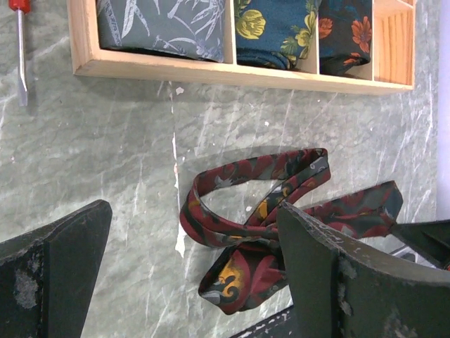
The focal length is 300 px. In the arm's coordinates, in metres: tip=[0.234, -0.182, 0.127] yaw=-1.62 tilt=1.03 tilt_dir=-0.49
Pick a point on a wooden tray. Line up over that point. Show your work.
Wooden tray: at (386, 73)
Going straight down, the gripper lands at: (113, 192)
Error right in the image ≈ 0.398 m
Error up in the image ≈ 0.168 m
Image right, in the arm's axes = (cos(yaw), sin(yaw)) = (cos(-1.62), sin(-1.62)) = (-0.049, -0.999)
Image up, in the arm's axes = (-sin(yaw), cos(yaw)) = (0.999, -0.049)
Move = error right × image right + error up × image up = 0.398 × (-0.049, -0.999) + 0.168 × (0.999, -0.049) = (0.148, -0.406) m
Target = tip + move = (0.234, -0.182) + (0.148, -0.406) = (0.382, -0.588) m
Distance to move = √(0.148² + (-0.406)²) = 0.432 m
Lined up already (within 0.02 m)? 0.432 ≥ 0.02, so no
